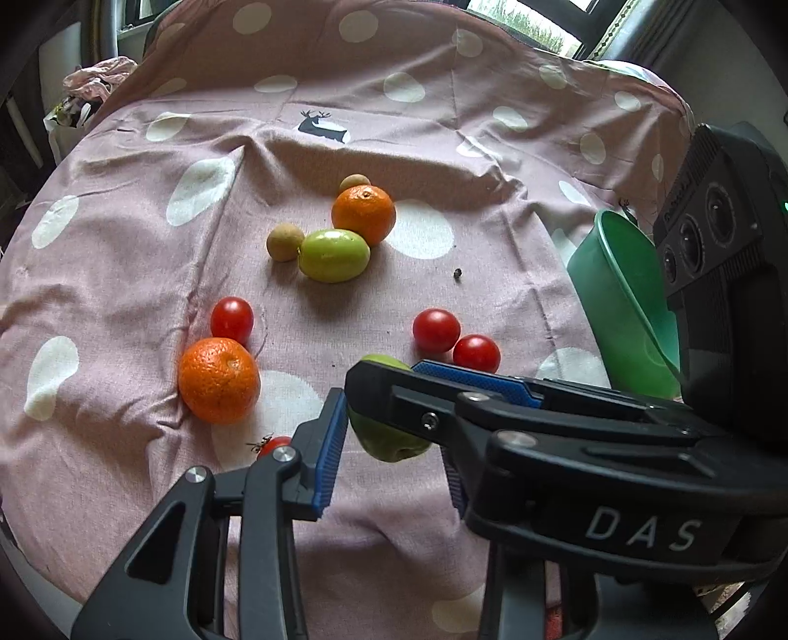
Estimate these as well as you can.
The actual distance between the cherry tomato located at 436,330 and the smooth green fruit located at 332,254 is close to 77 mm.
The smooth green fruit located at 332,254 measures 44 mm across.
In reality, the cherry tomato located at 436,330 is 29 mm wide.
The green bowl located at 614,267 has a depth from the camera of 173 mm.
